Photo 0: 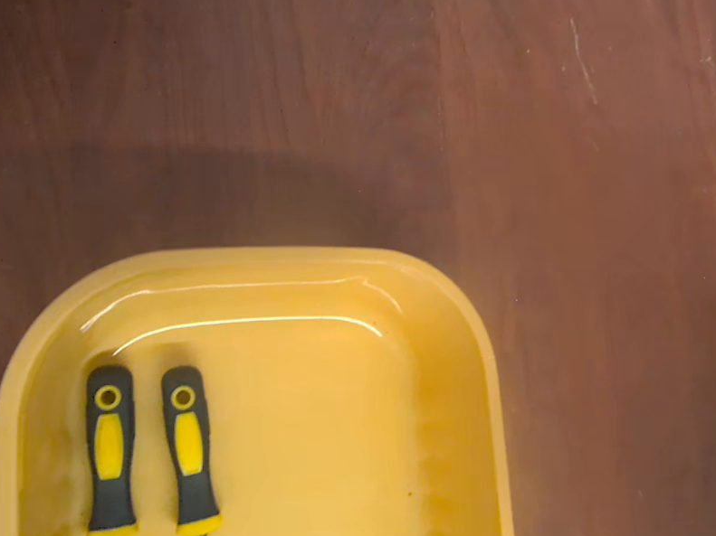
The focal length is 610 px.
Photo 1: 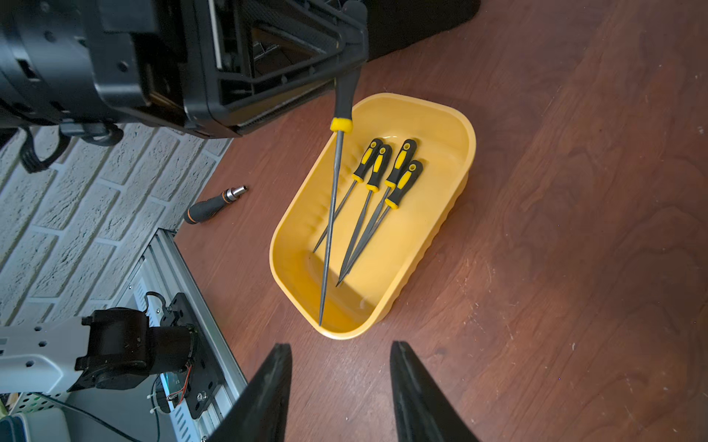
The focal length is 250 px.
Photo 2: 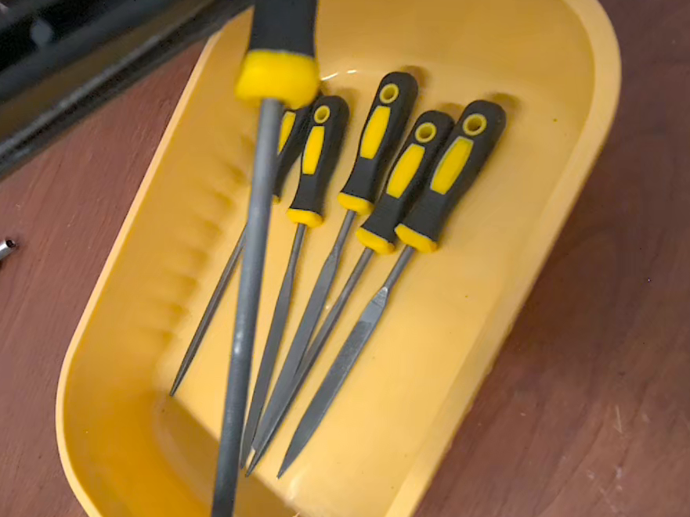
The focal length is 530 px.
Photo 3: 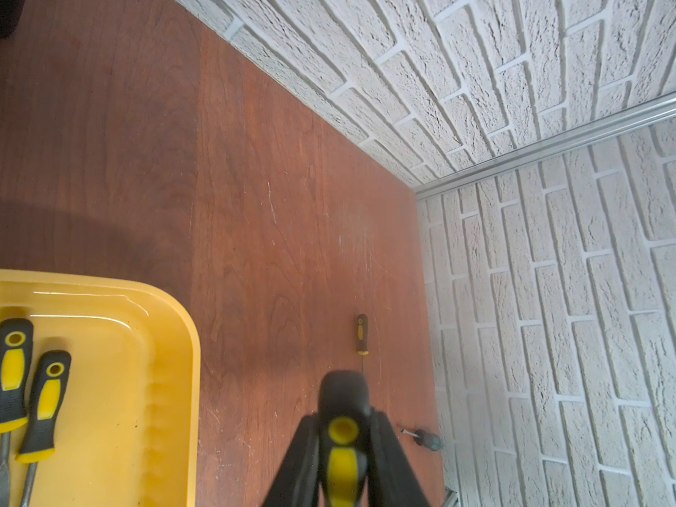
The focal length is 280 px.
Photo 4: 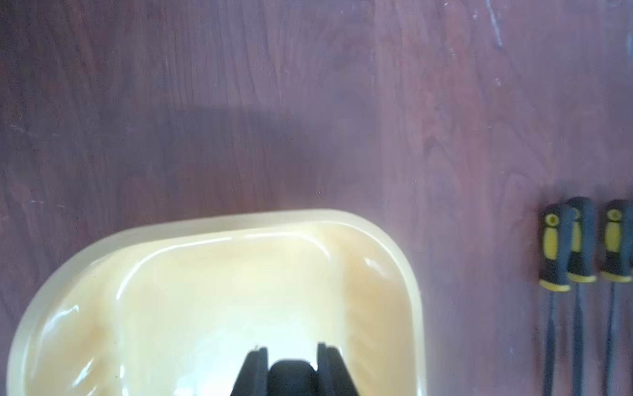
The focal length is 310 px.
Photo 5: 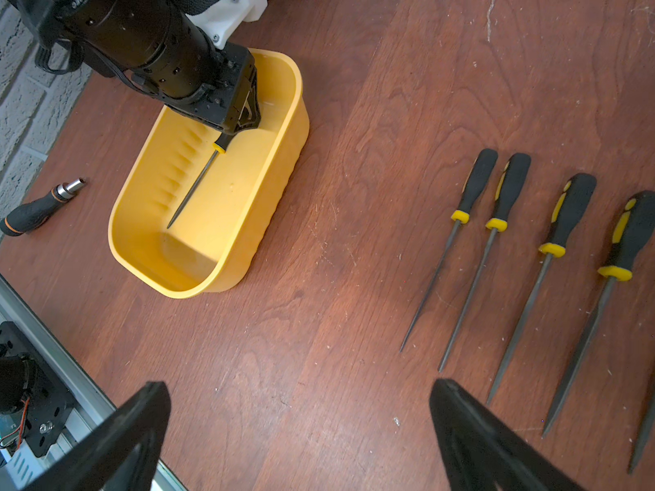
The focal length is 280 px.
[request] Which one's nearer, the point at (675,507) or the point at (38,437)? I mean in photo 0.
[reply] point at (38,437)
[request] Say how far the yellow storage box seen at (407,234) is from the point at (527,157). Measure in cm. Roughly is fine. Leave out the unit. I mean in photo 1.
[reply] 14
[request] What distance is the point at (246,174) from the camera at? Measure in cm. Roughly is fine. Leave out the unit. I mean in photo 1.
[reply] 49
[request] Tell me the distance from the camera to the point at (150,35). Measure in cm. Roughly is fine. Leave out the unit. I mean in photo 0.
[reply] 30
